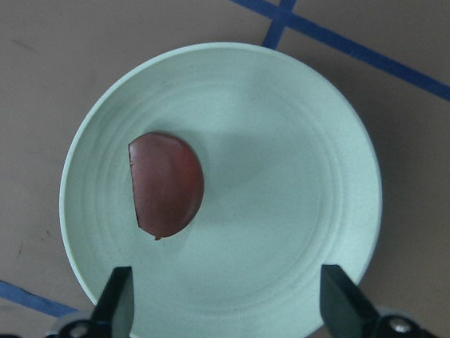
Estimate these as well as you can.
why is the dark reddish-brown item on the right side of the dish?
It isn't, the reddish-brown item is on the left side of the dish.

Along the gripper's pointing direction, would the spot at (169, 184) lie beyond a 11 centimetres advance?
No.

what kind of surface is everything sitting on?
It's a flat grey-brown surface with strips of blue tape on it.

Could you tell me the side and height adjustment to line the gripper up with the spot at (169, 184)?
2.9 centimetres to the left, 2.8 centimetres up.

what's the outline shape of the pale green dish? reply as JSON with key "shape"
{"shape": "round"}

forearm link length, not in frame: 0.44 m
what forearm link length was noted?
0.44 m

